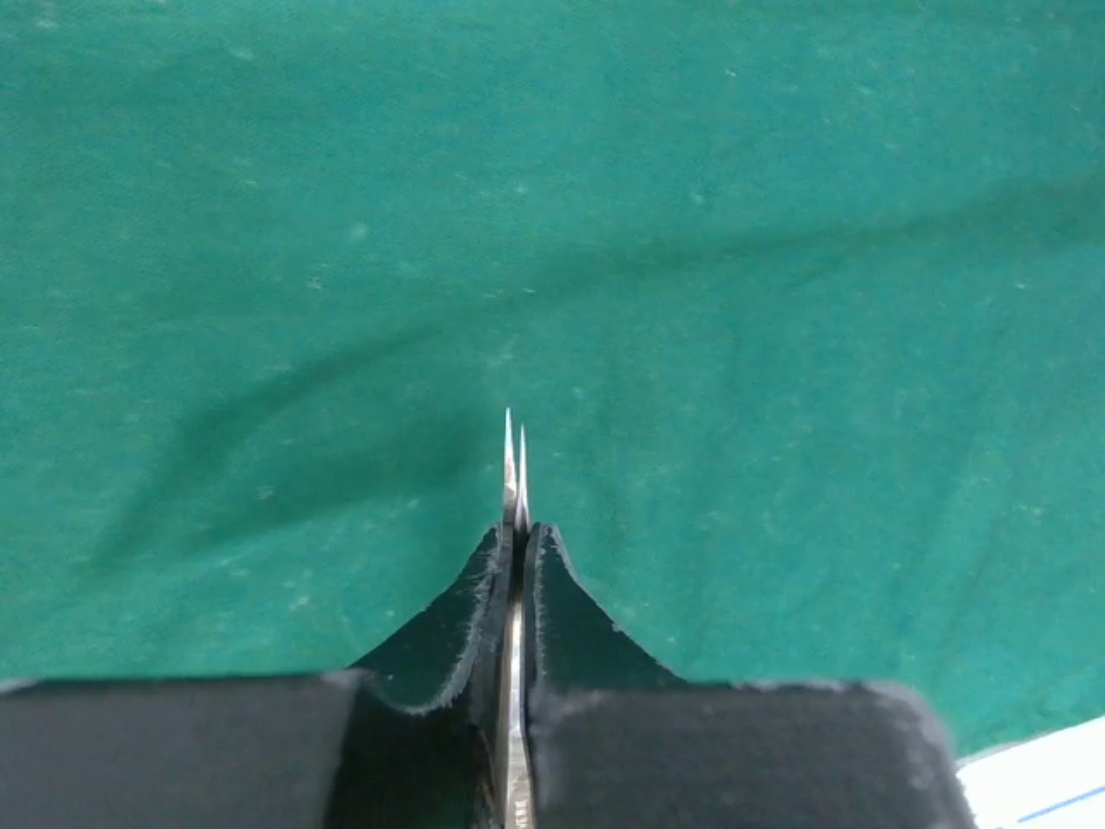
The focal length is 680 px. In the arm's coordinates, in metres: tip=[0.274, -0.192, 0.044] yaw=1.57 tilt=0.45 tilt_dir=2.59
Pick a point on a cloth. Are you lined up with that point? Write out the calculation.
Cloth: at (765, 254)
Spot straight below the gripper: (503, 467)
Gap right in the image ≈ 0.068 m
Gap up in the image ≈ 0.050 m
Image right, in the arm's axes = (cos(yaw), sin(yaw)) = (cos(1.57), sin(1.57)) = (0.001, 1.000)
Image up, in the arm's axes = (-sin(yaw), cos(yaw)) = (-1.000, 0.001)
Move = gap right × image right + gap up × image up = 0.068 × (0.001, 1.000) + 0.050 × (-1.000, 0.001) = (-0.050, 0.068) m
Goal = tip + move = (0.274, -0.192) + (-0.050, 0.068) = (0.224, -0.124) m
Length of the move = √((-0.050)² + 0.068²) = 0.084 m
Lined up (within 0.02 m)? 0.084 ≥ 0.02, so no
